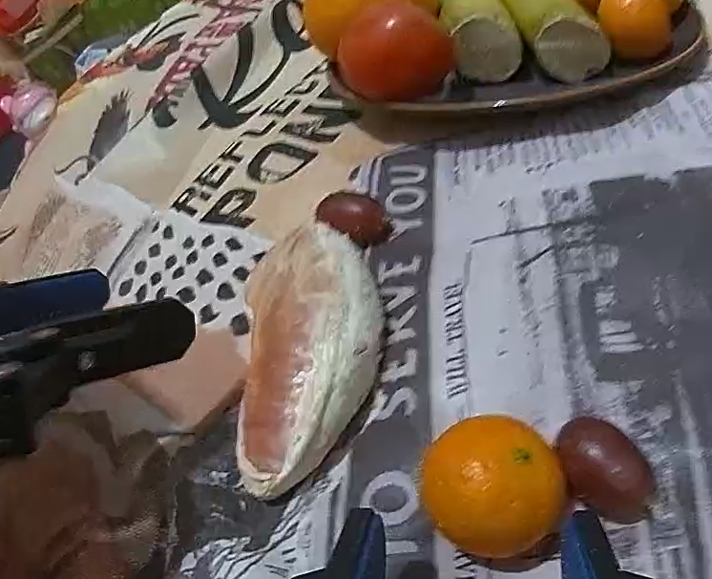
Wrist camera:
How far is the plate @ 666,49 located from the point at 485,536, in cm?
23.4
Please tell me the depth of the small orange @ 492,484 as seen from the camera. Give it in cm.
12.0
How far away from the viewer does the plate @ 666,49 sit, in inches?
9.2
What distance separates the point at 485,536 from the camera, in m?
0.118
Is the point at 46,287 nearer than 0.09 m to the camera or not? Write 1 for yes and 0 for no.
0
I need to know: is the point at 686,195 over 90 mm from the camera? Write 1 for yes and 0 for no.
1
